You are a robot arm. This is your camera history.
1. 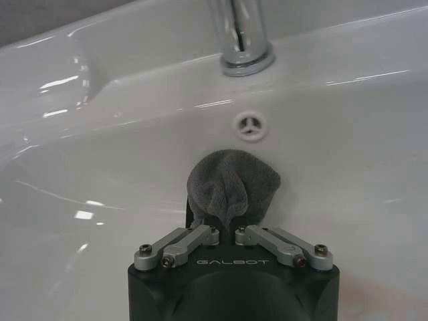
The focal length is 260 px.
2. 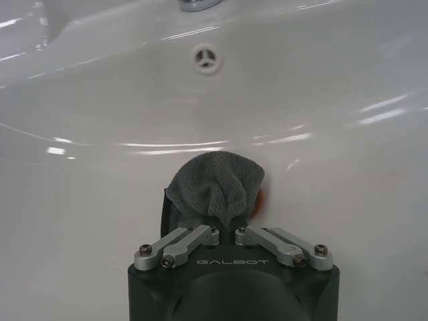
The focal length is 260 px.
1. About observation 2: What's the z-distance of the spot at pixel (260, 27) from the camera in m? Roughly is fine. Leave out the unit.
0.22
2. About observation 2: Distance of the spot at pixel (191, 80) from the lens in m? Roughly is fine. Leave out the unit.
0.25
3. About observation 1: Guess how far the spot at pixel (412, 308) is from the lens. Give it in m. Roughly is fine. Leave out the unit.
0.18
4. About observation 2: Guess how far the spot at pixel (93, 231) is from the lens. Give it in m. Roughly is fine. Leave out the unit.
0.27
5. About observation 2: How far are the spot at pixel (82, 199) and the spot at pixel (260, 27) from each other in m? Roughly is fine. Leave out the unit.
0.24
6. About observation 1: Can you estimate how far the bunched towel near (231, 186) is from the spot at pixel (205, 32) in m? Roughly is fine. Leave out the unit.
0.16
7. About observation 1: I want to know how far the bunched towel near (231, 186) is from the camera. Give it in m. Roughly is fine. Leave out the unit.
0.19
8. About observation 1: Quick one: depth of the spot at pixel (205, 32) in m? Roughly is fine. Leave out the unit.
0.26
